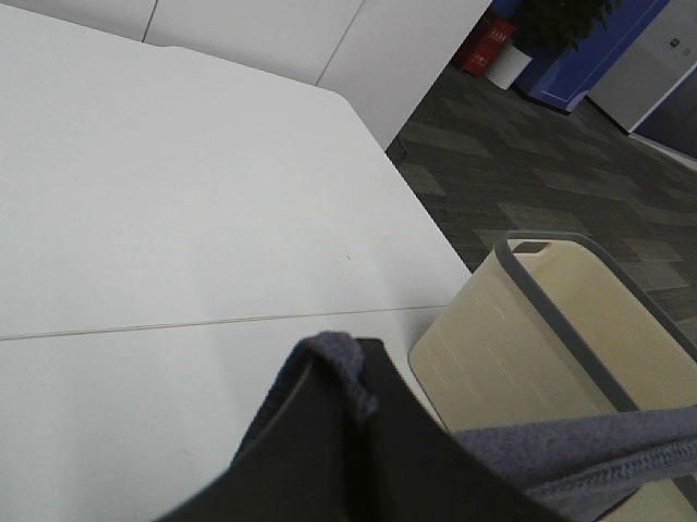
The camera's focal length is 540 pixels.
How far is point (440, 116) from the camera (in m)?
3.920
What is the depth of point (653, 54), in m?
6.595
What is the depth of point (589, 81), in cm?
601.6
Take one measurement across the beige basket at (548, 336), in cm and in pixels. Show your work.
Real span ≈ 30.9 cm
Opposite edges: (421, 338), (662, 312)
Span in the image = √((662 − 421)² + (338 − 312)²) = 242 px
